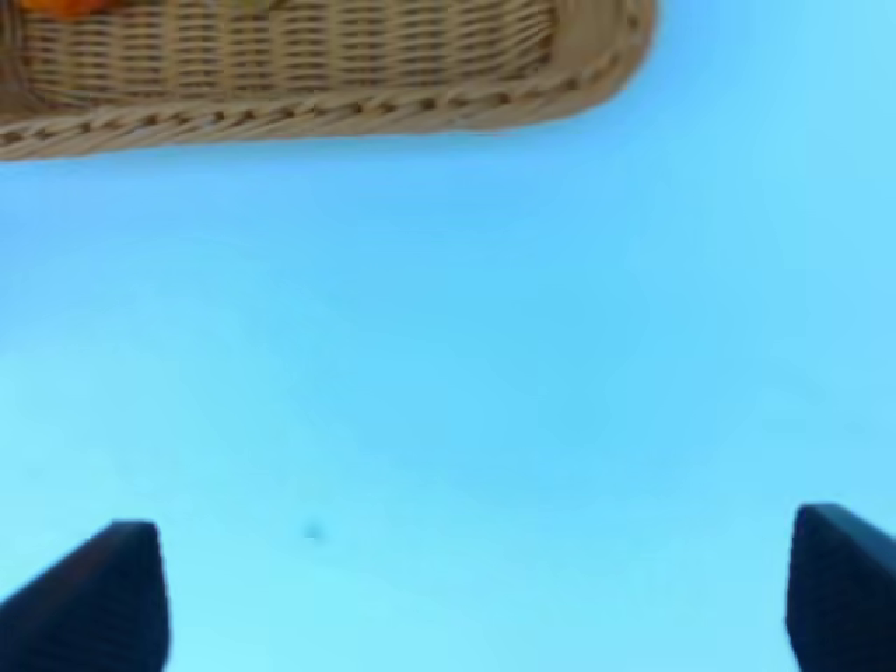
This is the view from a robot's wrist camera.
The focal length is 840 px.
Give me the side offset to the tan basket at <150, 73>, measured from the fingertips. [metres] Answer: 0.129 m to the left
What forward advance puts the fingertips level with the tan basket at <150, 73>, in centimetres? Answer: 27.8 cm
